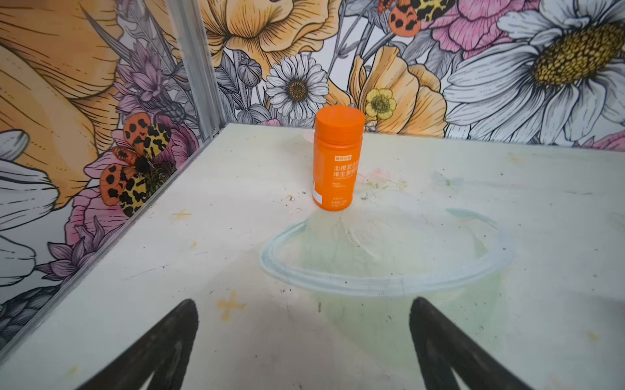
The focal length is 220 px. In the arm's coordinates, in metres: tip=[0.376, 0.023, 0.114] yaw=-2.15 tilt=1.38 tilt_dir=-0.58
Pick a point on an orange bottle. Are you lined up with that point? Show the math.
Orange bottle: pixel (338, 158)
Spot straight below the gripper: (303, 382)
Offset right in the picture ~ 0.038 m
Offset up in the picture ~ 0.154 m
Picture right, in the arm's axes = (cos(yaw), sin(yaw)) = (cos(-2.15), sin(-2.15)) = (-0.547, -0.837)
Picture up, in the arm's axes = (-sin(yaw), cos(yaw)) = (0.837, -0.547)
Move = offset right * picture right + offset up * picture up = 0.038 * (-0.547, -0.837) + 0.154 * (0.837, -0.547) = (0.108, -0.116) m
New position = tip + move = (0.376, 0.023) + (0.108, -0.116) = (0.484, -0.093) m
Distance to move = sqrt(0.108**2 + (-0.116)**2) = 0.158 m
Lined up (within 0.02 m)? 0.158 >= 0.02, so no
